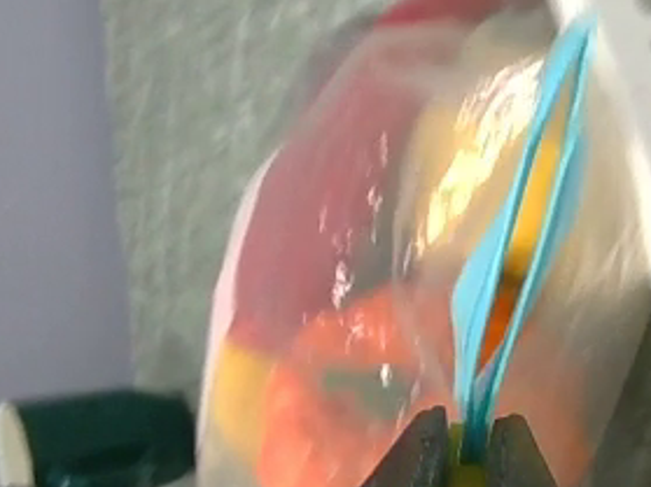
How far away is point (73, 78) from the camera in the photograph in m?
0.780

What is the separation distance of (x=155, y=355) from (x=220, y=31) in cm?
26.4

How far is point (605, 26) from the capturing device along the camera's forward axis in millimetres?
197

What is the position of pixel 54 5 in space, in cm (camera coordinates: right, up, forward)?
(-20.4, 18.2, 77.6)

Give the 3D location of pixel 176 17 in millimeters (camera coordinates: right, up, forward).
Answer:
(-93, 144, 631)

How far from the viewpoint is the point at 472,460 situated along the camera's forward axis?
0.123 m

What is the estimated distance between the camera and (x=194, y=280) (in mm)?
638

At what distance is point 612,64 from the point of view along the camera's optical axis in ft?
0.638

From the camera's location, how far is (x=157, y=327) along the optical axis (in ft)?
2.327

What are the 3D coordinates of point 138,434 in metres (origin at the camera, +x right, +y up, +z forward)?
(-0.122, -0.128, 0.635)

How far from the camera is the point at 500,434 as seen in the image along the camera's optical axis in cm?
12.7

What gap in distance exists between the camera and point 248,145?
1.815ft

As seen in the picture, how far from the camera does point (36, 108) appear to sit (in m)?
0.767
